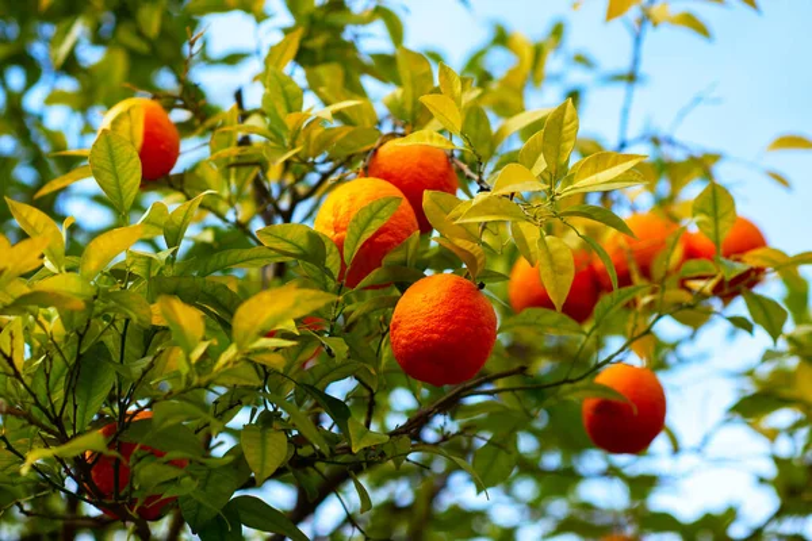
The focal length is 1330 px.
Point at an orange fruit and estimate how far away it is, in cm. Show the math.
Pixel: (348, 210)
Edges: (363, 177), (366, 276)
Span in the image = √((366 - 363)² + (276 - 177)²) = 99 px
True span ≈ 7.6 cm
Depth = focal length · true span / span in the image = 1330 · 7.6 / 99 = 102.1 cm
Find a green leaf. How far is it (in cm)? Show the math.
Pixel: (274, 311)
Edges: (232, 329), (334, 295)
Span in the image = √((334 - 232)² + (329 - 295)²) = 108 px
True span ≈ 6.9 cm
Depth = focal length · true span / span in the image = 1330 · 6.9 / 108 = 85.0 cm
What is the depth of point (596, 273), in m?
1.320
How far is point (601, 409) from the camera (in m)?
1.218
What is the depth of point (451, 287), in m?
0.970
